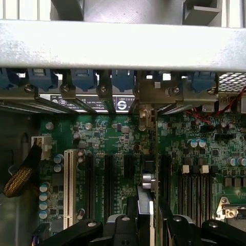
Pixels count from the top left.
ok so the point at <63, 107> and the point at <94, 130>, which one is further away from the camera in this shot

The point at <94, 130>

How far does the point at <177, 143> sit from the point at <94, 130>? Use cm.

9.3 centimetres

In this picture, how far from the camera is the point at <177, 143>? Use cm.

22.2 centimetres

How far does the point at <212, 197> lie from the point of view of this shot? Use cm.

21.6 centimetres

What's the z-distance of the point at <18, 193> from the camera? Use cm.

15.8 centimetres

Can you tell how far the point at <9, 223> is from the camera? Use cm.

17.5 centimetres

